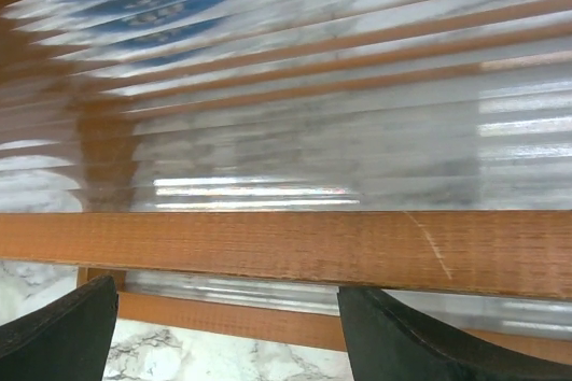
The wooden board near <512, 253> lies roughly 0.087 meters from the fingertips.
